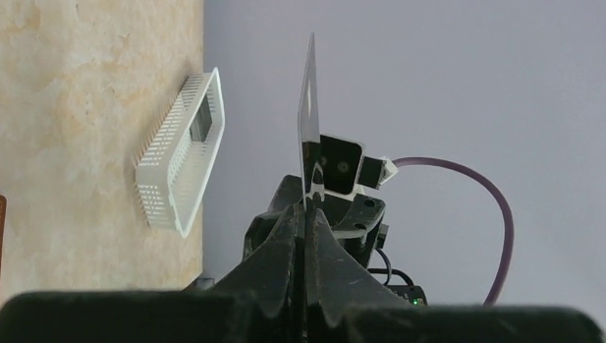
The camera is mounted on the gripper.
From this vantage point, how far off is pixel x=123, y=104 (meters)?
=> 0.419 meters
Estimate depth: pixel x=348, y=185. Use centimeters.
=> 33.2 centimeters
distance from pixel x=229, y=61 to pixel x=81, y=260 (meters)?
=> 0.493 meters
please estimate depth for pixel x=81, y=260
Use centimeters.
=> 34.5 centimeters
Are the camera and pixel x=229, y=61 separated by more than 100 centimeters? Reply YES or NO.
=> NO
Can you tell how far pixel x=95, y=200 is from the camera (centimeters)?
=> 36.7 centimeters
